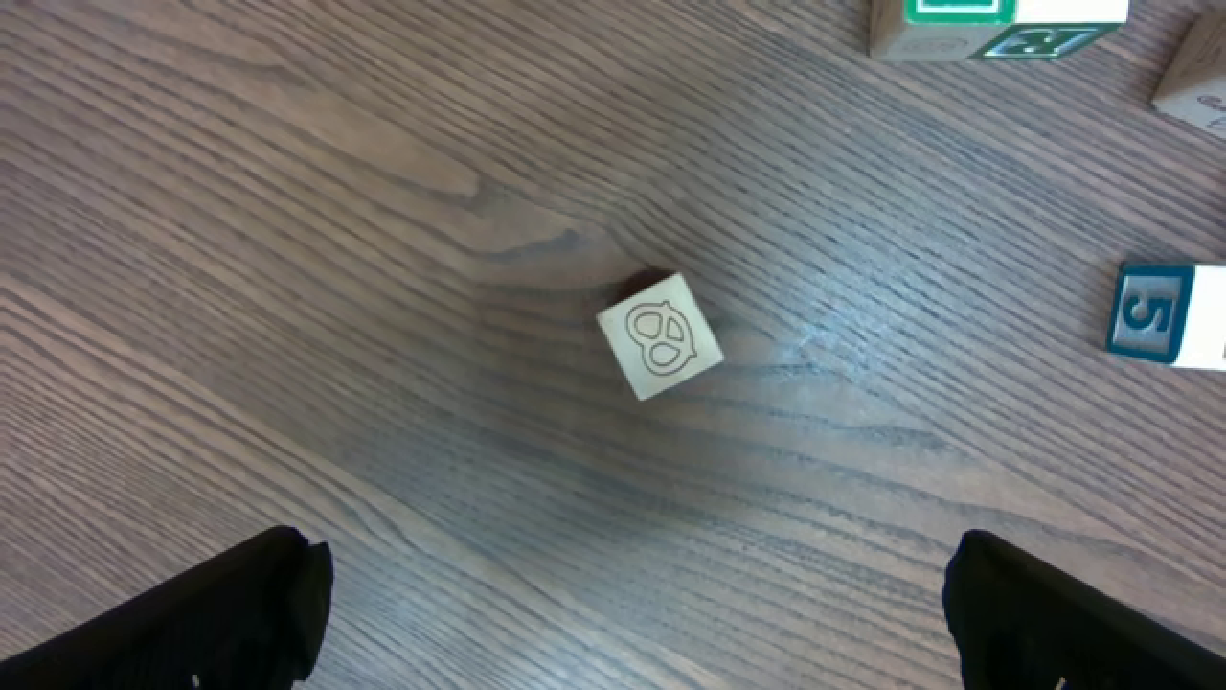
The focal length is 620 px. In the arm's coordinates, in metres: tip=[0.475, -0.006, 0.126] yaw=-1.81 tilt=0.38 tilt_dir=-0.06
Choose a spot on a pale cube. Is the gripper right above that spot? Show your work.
Pale cube: at (661, 340)
Spot straight below the gripper: (638, 410)
Gap right in the image ≈ 0.008 m
Gap up in the image ≈ 0.028 m
Image right, in the arm's axes = (cos(yaw), sin(yaw)) = (cos(-1.81), sin(-1.81)) = (-0.237, -0.972)
Image up, in the arm's axes = (-sin(yaw), cos(yaw)) = (0.972, -0.237)
Move = gap right · image right + gap up · image up = 0.008 · (-0.237, -0.972) + 0.028 · (0.972, -0.237) = (0.025, -0.014) m
Goal = tip + move = (0.475, -0.006) + (0.025, -0.014) = (0.500, -0.020) m
Length of the move = √(0.025² + (-0.014)²) = 0.029 m
Lined up (within 0.02 m)? 0.029 ≥ 0.02, so no
